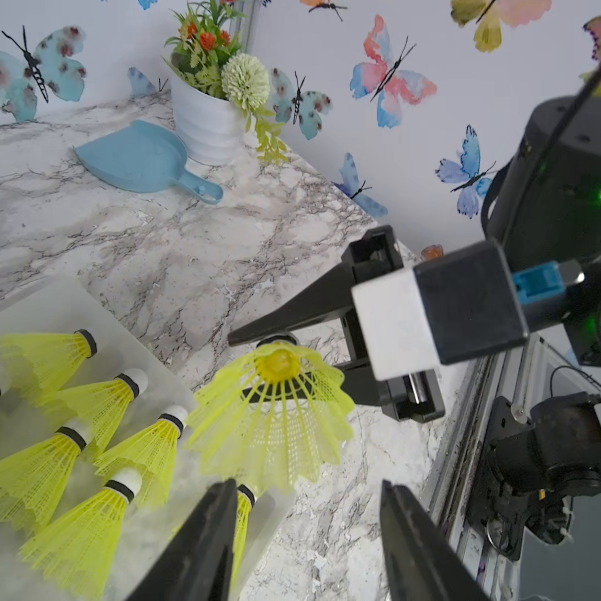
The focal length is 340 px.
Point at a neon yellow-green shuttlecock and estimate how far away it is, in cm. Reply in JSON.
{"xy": [19, 487], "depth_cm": 23.7}
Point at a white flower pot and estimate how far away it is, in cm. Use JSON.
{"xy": [209, 121], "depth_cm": 48.4}
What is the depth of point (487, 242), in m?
0.103
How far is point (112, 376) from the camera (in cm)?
34.0
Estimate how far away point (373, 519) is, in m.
0.363
